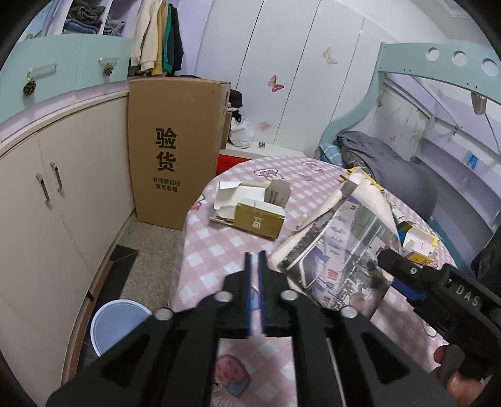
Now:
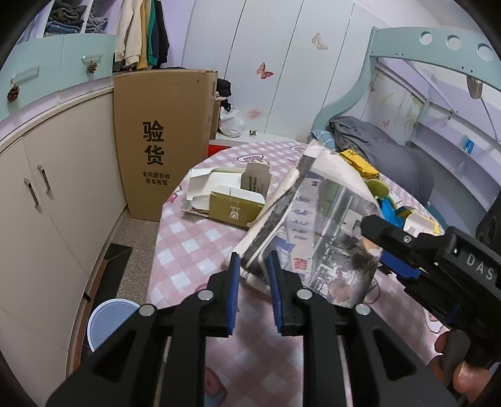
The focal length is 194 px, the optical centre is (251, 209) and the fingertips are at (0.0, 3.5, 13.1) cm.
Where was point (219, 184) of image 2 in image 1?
[245, 197]
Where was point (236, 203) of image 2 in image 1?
[259, 214]
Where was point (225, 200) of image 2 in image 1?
[249, 211]
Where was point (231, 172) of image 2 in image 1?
[256, 187]
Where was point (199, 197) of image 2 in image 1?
[226, 207]
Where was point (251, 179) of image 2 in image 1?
[272, 193]
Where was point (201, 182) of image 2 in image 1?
[229, 194]
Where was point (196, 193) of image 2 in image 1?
[223, 203]
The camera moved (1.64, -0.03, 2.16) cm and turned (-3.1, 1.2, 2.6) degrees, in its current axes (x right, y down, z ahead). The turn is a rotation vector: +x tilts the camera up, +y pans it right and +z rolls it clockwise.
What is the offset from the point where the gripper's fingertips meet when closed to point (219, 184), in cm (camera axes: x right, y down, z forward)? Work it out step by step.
Match in image 1: (245, 197)
Lens distortion: small
Corrected for the turn = (245, 197) rotated by (3.1, -1.2, -2.6) degrees = (240, 187)
Shift in x = 240 − 219 = 21 px
Pixels from centre = 240 − 251 = -11 px
Depth = (focal length × move right − pixels from centre × move ahead) / shift = (194 × 1.64 − (-11) × 2.16) / 21 = (318.16 − (-23.76)) / 21 = 341.92 / 21 = 16.3 cm
Right of the camera = (x − centre x) × depth / focal length = (219 − 251) × 16.3 / 194 = -2.7 cm
Down from the camera = (y − centre y) × depth / focal length = (184 − 209) × 16.3 / 194 = -2.1 cm
Offset = (right, down, depth) − fingertips = (-2.7, -2.1, 16.3) − (0.0, 3.5, 13.1) = (-2.7, -5.6, 3.2) cm
Is that point where the fingertips would close? no
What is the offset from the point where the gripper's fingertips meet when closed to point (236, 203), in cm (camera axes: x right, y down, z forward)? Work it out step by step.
Match in image 1: (259, 214)
Lens distortion: small
Corrected for the turn = (259, 214) rotated by (3.1, -1.2, -2.6) degrees = (255, 203)
Shift in x = 255 − 236 = 19 px
Pixels from centre = 255 − 251 = 4 px
Depth = (focal length × move right − pixels from centre × move ahead) / shift = (194 × 1.64 − 4 × 2.16) / 19 = (318.16 − 8.64) / 19 = 309.52 / 19 = 16.3 cm
Right of the camera = (x − centre x) × depth / focal length = (236 − 251) × 16.3 / 194 = -1.3 cm
Down from the camera = (y − centre y) × depth / focal length = (203 − 209) × 16.3 / 194 = -0.5 cm
Offset = (right, down, depth) − fingertips = (-1.3, -0.5, 16.3) − (0.0, 3.5, 13.1) = (-1.3, -4.0, 3.2) cm
Is that point where the fingertips would close? no
